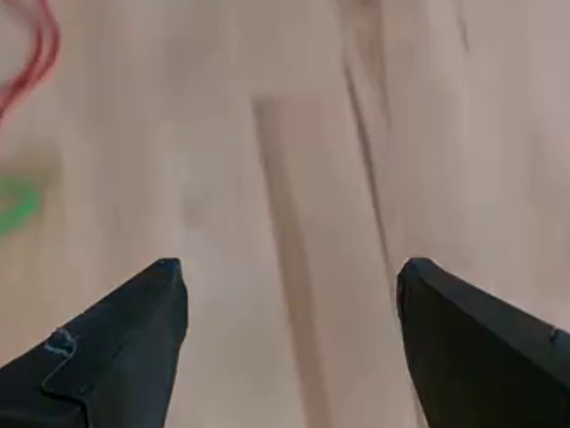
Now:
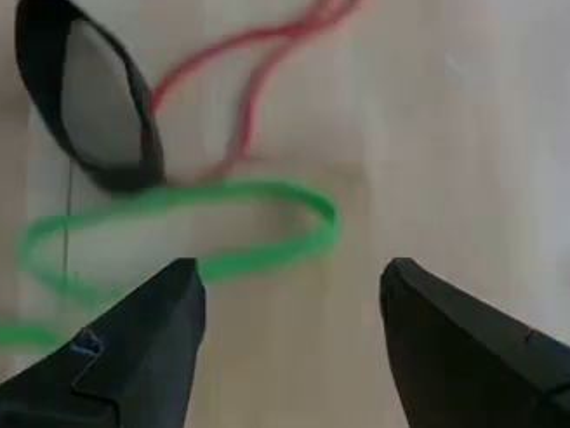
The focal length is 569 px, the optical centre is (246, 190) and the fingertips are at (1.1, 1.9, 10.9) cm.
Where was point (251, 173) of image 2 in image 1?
out of view
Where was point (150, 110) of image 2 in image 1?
out of view
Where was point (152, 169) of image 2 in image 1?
out of view
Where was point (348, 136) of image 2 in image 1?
[51, 147]
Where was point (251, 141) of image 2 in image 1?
out of view
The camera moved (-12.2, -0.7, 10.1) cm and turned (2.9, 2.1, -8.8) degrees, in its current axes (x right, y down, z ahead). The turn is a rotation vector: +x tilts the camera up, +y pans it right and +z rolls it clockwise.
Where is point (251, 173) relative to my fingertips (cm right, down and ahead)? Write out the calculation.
Match in image 1: out of view, so can't triangulate
Estimated depth ~ 14.9 cm
Right of the camera = (x - centre x) * depth / focal length = (251 - 246) * 14.9 / 569 = 0.1 cm
Down from the camera = (y - centre y) * depth / focal length = (173 - 190) * 14.9 / 569 = -0.4 cm
Offset = (right, down, depth) - fingertips = (0.1, -0.4, 14.9) - (1.1, 1.9, 10.9) = (-1.0, -2.3, 4.0) cm
Between the fingers? no
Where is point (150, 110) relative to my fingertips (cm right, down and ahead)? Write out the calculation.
Match in image 1: out of view, so can't triangulate
Estimated depth ~ 14.5 cm
Right of the camera = (x - centre x) * depth / focal length = (150 - 246) * 14.5 / 569 = -2.4 cm
Down from the camera = (y - centre y) * depth / focal length = (110 - 190) * 14.5 / 569 = -2.0 cm
Offset = (right, down, depth) - fingertips = (-2.4, -2.0, 14.5) - (1.1, 1.9, 10.9) = (-3.5, -3.9, 3.6) cm
Between the fingers? no
